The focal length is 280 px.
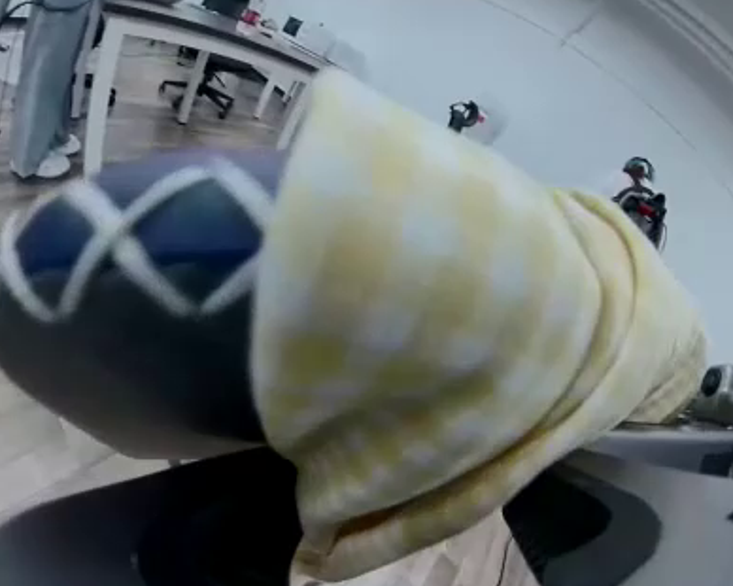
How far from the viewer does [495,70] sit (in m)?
1.95

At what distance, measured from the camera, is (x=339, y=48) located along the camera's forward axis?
89.52 inches

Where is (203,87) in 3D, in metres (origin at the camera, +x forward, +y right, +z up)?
(1.850, -1.302, 1.590)

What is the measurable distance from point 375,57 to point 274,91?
5.007ft

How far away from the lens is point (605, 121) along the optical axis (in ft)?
5.16

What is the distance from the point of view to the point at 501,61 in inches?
74.99

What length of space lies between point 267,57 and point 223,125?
1445 mm

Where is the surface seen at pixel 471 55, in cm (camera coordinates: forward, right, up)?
(203.0, 86.5, 213.2)

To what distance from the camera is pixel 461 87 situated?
7.048 feet

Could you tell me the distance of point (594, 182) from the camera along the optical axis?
5.660 feet

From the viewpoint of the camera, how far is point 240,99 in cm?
249.5

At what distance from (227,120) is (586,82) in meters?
2.83

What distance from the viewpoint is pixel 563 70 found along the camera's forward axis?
1.65 metres

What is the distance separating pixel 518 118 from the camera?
1.95 metres

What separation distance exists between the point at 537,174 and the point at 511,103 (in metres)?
0.66

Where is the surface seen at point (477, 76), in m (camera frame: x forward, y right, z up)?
(2.053, 0.908, 1.912)

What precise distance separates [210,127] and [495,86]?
2255 millimetres
